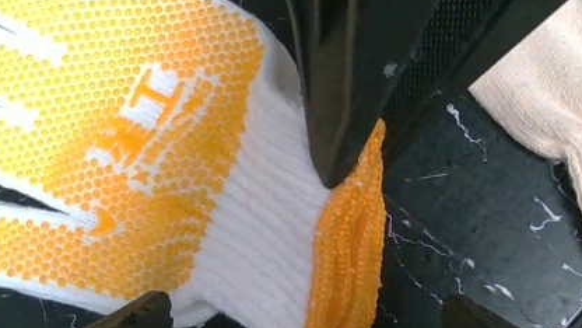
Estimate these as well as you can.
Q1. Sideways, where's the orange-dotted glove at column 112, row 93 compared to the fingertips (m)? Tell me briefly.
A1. Around 0.074 metres to the left.

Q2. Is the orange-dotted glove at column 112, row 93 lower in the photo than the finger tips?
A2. No.

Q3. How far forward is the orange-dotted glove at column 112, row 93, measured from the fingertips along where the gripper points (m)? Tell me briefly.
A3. About 0.093 metres.

